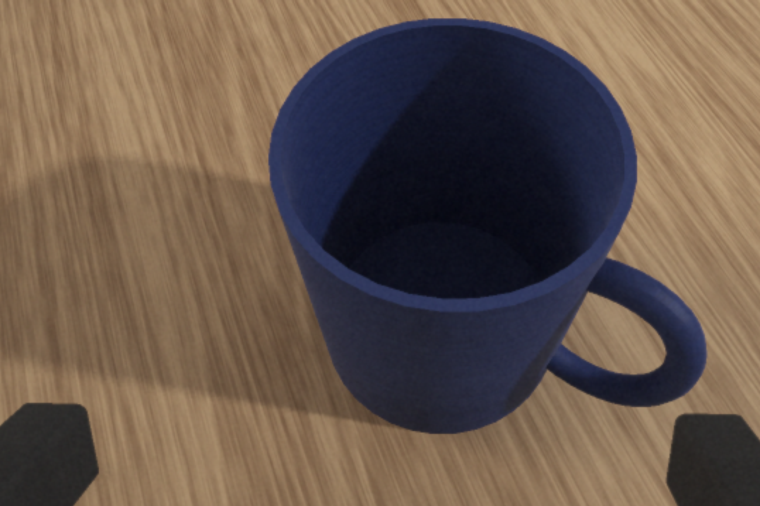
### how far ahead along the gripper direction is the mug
Estimated 6.4 inches.

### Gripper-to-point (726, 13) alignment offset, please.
Go 6.2 inches to the right and 2.8 inches up.

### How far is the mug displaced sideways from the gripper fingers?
0.8 inches to the right, approximately.

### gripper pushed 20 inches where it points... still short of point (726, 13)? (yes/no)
no

